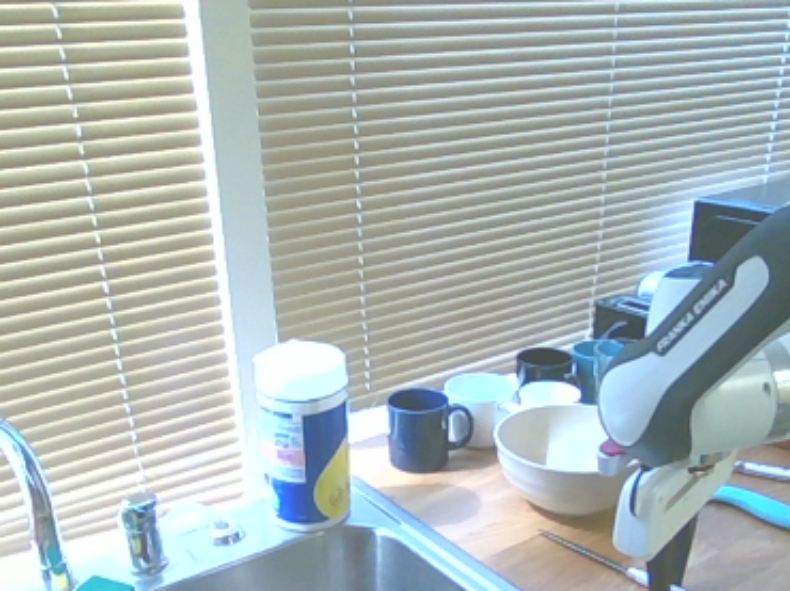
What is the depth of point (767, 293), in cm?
52.6
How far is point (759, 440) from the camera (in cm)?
66.7
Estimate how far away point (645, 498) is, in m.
0.755
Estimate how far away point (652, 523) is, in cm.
75.9
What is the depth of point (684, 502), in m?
0.806
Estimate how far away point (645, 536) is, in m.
0.761
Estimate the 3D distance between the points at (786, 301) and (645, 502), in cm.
28.1
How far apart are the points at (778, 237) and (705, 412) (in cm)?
15.8
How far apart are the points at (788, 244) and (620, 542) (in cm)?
35.2
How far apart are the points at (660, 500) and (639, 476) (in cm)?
2.9
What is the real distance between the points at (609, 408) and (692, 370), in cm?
9.2
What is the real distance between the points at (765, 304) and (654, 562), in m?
0.381
